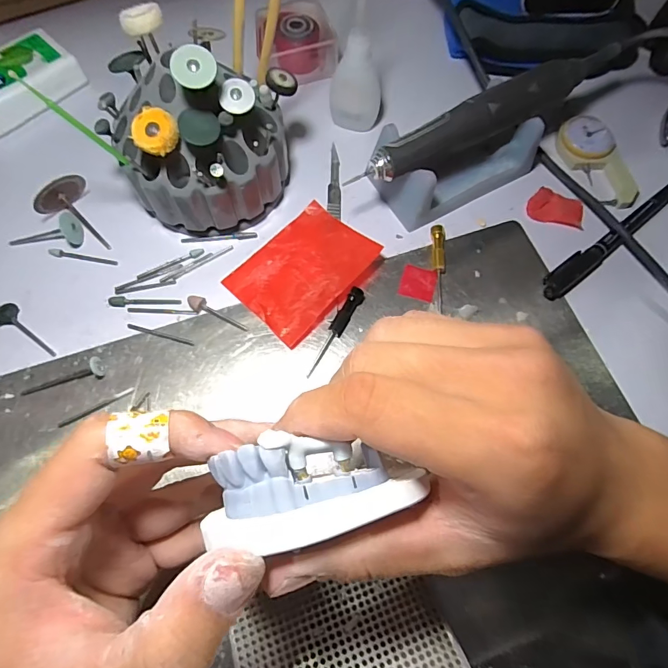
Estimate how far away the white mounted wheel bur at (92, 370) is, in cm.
24.4
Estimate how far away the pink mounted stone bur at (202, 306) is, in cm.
26.2
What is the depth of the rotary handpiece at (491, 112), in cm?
27.0
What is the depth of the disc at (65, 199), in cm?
27.2
